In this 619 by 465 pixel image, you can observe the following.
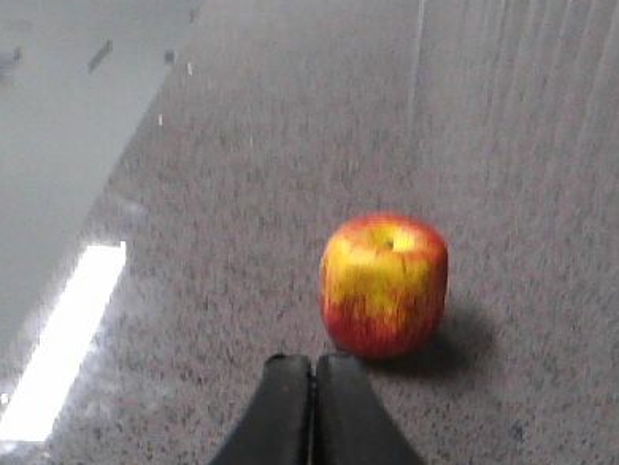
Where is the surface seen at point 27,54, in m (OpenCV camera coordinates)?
(-1.111, -0.702, 3.089)

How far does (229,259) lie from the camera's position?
1.616 feet

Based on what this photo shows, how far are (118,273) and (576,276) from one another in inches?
11.16

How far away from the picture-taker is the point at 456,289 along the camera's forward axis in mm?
474

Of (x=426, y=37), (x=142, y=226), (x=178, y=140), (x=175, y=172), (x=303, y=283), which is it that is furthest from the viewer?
(x=426, y=37)

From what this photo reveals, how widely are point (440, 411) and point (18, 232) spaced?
1849mm

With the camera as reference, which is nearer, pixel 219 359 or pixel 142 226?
pixel 219 359

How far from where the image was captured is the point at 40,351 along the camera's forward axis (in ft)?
1.367

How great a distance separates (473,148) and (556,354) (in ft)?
0.814

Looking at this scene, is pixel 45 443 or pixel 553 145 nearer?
pixel 45 443

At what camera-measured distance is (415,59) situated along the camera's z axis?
2.641ft

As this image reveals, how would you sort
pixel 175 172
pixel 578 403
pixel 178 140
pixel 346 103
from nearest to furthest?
1. pixel 578 403
2. pixel 175 172
3. pixel 178 140
4. pixel 346 103

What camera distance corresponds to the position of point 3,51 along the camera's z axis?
311.1cm

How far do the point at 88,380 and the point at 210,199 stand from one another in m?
0.189

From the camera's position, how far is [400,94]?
728 millimetres

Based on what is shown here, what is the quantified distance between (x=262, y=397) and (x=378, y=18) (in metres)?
0.864

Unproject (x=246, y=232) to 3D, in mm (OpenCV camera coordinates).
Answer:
(-42, 0, 519)

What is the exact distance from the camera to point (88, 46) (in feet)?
10.495

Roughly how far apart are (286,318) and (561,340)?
6.06 inches

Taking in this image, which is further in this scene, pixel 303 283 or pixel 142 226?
pixel 142 226

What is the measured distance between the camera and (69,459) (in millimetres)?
357

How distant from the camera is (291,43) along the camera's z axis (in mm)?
833

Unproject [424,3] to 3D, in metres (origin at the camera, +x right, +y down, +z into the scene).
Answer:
(0.144, -0.286, 0.973)
